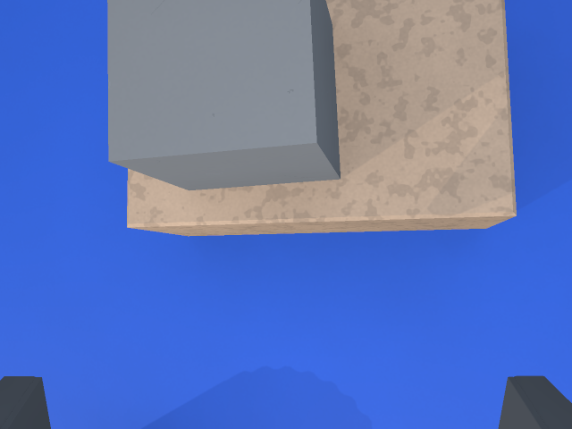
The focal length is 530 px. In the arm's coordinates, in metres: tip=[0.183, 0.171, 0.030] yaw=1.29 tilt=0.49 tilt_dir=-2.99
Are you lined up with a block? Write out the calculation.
Block: at (222, 91)
Spot straight below the gripper: (322, 356)
Offset right in the image ≈ -0.005 m
Offset up in the image ≈ 0.055 m
Image right, in the arm's axes = (cos(yaw), sin(yaw)) = (cos(1.29), sin(1.29)) = (0.277, 0.961)
Image up, in the arm's axes = (-sin(yaw), cos(yaw)) = (-0.961, 0.277)
Move = offset right * image right + offset up * image up = -0.005 * (0.277, 0.961) + 0.055 * (-0.961, 0.277) = (-0.054, 0.010) m
Goal = tip + move = (0.183, 0.171) + (-0.054, 0.010) = (0.129, 0.181) m
Distance to move = sqrt((-0.054)^2 + 0.010^2) = 0.055 m
Lined up (within 0.02 m)? 0.055 >= 0.02, so no
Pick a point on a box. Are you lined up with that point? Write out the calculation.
Box: at (390, 132)
Spot straight below the gripper: (322, 356)
Offset right in the image ≈ 0.021 m
Offset up in the image ≈ 0.055 m
Image right, in the arm's axes = (cos(yaw), sin(yaw)) = (cos(1.29), sin(1.29)) = (0.277, 0.961)
Image up, in the arm's axes = (-sin(yaw), cos(yaw)) = (-0.961, 0.277)
Move = offset right * image right + offset up * image up = 0.021 * (0.277, 0.961) + 0.055 * (-0.961, 0.277) = (-0.047, 0.035) m
Goal = tip + move = (0.183, 0.171) + (-0.047, 0.035) = (0.136, 0.206) m
Distance to move = sqrt((-0.047)^2 + 0.035^2) = 0.059 m
Lined up (within 0.02 m)? 0.059 >= 0.02, so no
